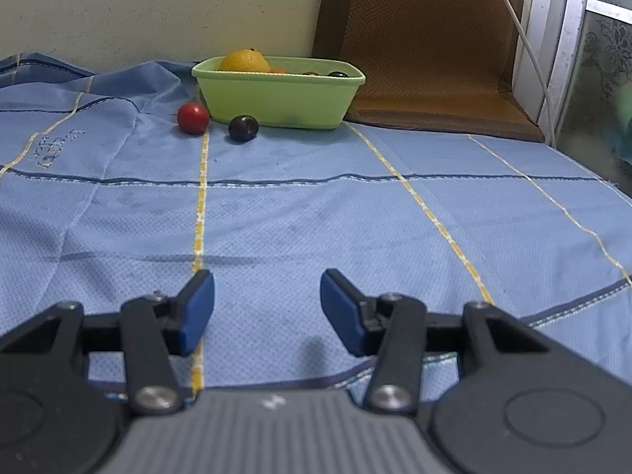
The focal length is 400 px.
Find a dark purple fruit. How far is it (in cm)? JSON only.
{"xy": [244, 126], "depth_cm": 33.8}
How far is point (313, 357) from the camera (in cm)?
15.3
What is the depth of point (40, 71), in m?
0.439
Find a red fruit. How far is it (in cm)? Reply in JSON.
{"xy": [194, 119], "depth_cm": 34.3}
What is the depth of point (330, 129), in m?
0.395
